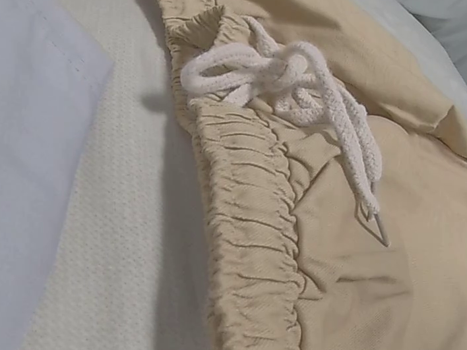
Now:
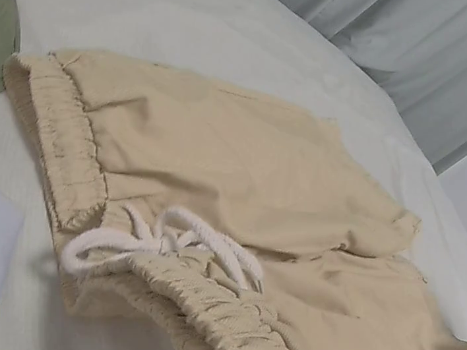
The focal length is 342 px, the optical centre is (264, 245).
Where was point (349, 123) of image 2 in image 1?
[416, 58]
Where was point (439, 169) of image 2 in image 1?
out of view
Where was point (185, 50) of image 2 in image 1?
out of view
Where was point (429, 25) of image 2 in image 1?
out of view
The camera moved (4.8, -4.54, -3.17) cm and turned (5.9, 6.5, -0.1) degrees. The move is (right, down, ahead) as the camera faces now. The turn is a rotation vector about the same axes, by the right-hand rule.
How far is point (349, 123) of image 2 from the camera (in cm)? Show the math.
Same point in image 1: (416, 58)
Lens distortion: too large to triangulate
Depth ≈ 66.0 cm
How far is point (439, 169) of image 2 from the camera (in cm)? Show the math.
Same point in image 1: out of view, so can't triangulate
Depth ≈ 204.4 cm
